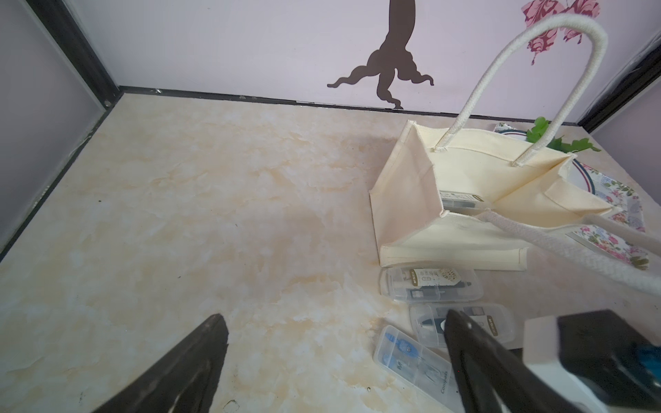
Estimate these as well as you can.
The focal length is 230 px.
(1) The bag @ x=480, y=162, relative to the gripper: left side or right side? Answer in a sentence.
Solution: To reach the bag, the hand has to go right.
(2) how much further forward from the fingertips to the bag
Answer in a sentence.
Solution: In the pointing direction, the distance still to close between the jaws and the bag is 0.254 metres.
